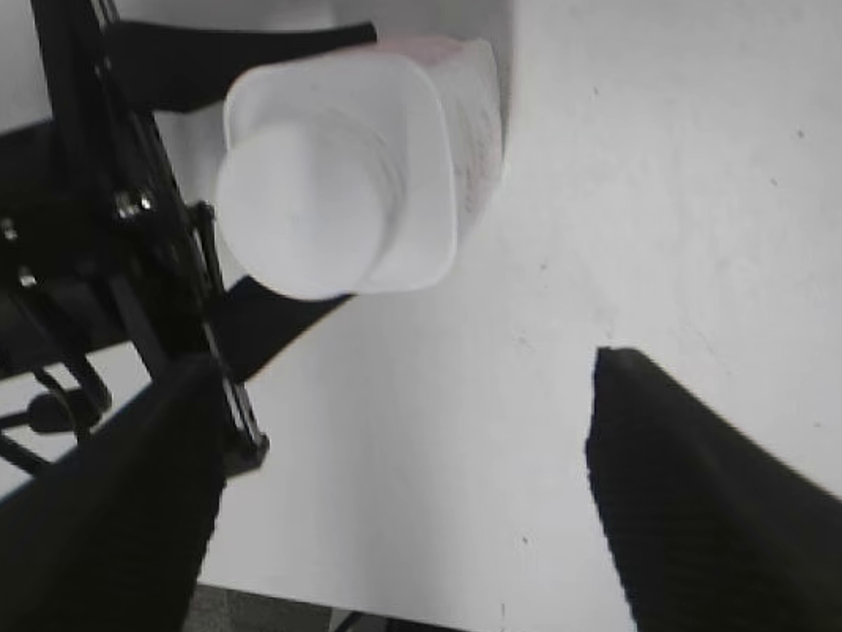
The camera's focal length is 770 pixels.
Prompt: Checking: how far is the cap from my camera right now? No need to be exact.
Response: 0.16 m.

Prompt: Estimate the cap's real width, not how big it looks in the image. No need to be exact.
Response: 0.04 m.

